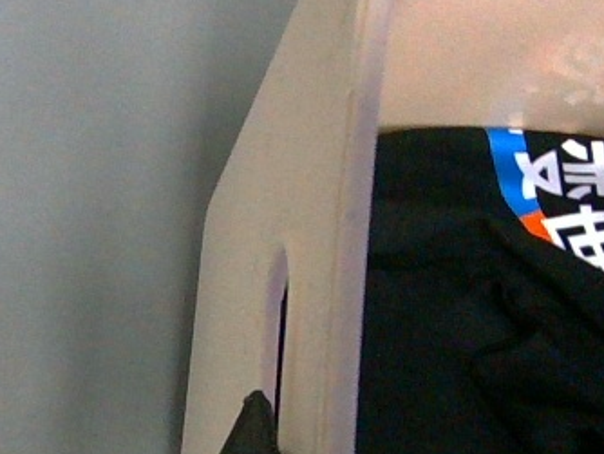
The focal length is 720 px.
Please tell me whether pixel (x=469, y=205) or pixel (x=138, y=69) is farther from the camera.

Pixel (x=138, y=69).

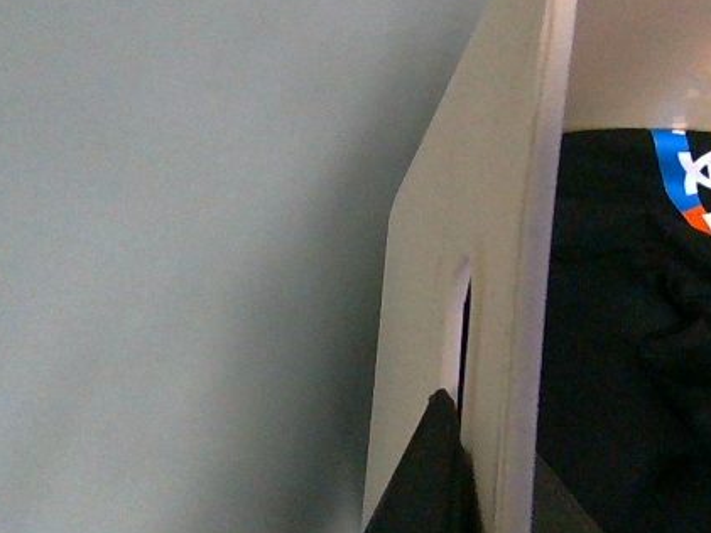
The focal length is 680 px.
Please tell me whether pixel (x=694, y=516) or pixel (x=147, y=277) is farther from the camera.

Pixel (x=147, y=277).

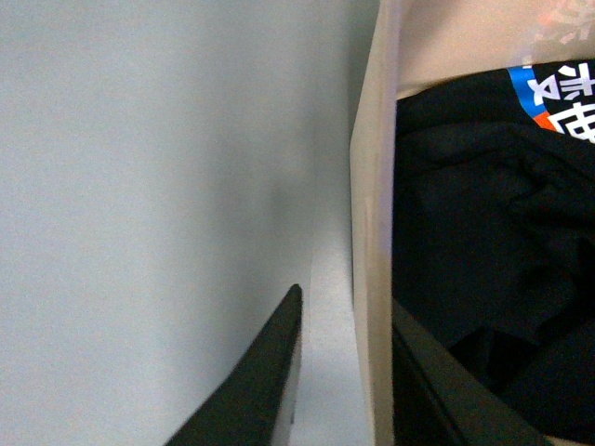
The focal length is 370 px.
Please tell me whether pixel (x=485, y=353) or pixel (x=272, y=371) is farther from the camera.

Pixel (x=485, y=353).

